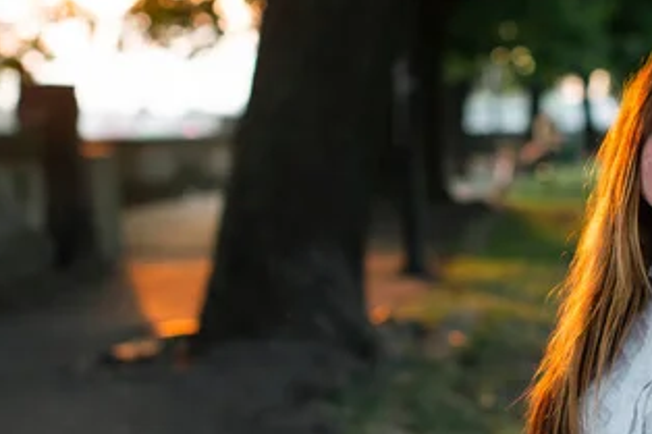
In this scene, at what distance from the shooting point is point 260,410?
777cm

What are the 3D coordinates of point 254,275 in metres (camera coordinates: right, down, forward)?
(-0.43, 0.35, 8.97)

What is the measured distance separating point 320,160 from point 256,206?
474 millimetres

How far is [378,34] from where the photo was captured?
9.25m

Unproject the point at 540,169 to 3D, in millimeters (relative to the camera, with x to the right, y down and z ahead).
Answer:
(5956, -1327, 41569)

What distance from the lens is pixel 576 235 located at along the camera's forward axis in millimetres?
3547

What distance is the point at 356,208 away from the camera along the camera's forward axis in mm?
9282

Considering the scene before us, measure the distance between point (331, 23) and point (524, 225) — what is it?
13747 mm

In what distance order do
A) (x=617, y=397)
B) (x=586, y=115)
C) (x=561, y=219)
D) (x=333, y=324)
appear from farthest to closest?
(x=586, y=115)
(x=561, y=219)
(x=333, y=324)
(x=617, y=397)

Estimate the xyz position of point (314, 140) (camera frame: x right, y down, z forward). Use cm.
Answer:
(-7, -46, 904)

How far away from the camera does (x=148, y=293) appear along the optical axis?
543 inches

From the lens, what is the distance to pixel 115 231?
1726cm

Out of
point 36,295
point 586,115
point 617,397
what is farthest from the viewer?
point 586,115

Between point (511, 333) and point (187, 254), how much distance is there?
299 inches

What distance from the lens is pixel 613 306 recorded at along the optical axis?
8.53 ft

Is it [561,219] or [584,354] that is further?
[561,219]

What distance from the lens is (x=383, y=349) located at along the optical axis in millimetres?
9213

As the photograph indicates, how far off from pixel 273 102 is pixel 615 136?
6415mm

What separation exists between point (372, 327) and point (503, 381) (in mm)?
945

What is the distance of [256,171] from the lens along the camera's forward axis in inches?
358

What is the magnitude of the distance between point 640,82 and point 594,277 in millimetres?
357

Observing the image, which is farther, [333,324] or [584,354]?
[333,324]

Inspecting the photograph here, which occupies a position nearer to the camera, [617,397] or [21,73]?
[617,397]
